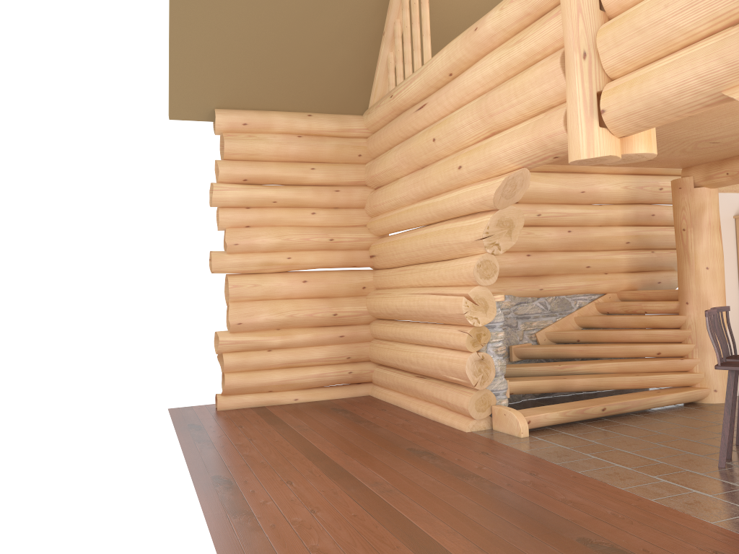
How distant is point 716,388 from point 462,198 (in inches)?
165

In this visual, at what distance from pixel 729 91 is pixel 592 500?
117 inches

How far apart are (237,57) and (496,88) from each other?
13.8 ft

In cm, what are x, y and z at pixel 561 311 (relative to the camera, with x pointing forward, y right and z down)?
(916, 274, 49)

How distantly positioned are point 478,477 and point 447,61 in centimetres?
464

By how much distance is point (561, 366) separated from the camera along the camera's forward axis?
816 cm

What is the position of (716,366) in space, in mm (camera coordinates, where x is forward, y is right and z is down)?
(5389, 2920, 757)

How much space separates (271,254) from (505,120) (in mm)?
4422

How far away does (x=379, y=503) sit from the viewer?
489cm

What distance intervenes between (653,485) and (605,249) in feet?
16.6

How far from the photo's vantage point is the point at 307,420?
819 centimetres

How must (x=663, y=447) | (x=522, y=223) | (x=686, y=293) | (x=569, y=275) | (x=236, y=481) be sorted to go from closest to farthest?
(x=236, y=481) < (x=663, y=447) < (x=522, y=223) < (x=686, y=293) < (x=569, y=275)

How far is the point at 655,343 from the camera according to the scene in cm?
858

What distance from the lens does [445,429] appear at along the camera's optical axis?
732 cm

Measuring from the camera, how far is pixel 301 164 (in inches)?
382

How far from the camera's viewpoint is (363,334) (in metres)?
9.97

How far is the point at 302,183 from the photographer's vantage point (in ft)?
31.9

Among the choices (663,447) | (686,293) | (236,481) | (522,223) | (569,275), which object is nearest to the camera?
(236,481)

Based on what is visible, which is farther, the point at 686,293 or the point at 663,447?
the point at 686,293

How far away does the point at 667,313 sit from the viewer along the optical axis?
8662 millimetres

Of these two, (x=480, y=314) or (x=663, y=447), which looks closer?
(x=663, y=447)

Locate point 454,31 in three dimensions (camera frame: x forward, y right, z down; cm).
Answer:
(970, 129, -372)

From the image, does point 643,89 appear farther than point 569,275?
No
